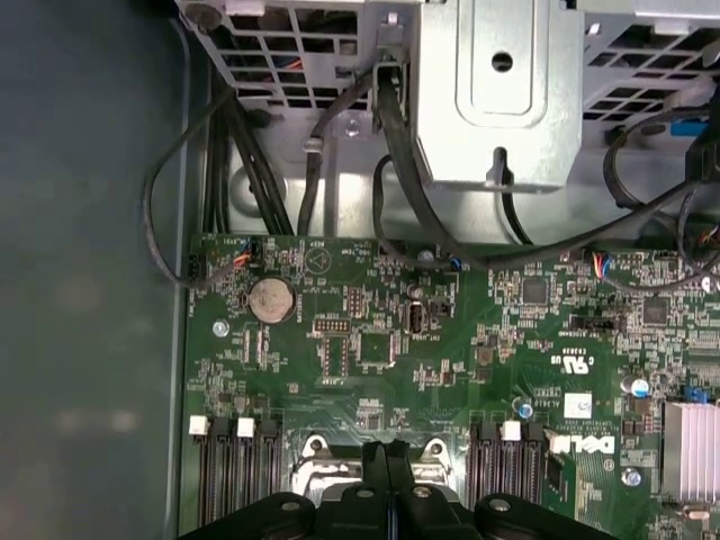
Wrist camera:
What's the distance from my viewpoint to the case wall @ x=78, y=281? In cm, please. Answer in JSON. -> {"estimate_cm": 12.8}
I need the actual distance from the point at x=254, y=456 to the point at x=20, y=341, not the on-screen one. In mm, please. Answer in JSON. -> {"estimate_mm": 125}
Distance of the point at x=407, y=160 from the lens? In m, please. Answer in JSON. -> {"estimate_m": 0.139}
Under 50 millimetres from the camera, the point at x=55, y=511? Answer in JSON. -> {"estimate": false}
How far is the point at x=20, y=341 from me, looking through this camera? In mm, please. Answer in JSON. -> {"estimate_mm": 105}
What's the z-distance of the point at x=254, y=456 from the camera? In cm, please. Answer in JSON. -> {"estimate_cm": 20.5}
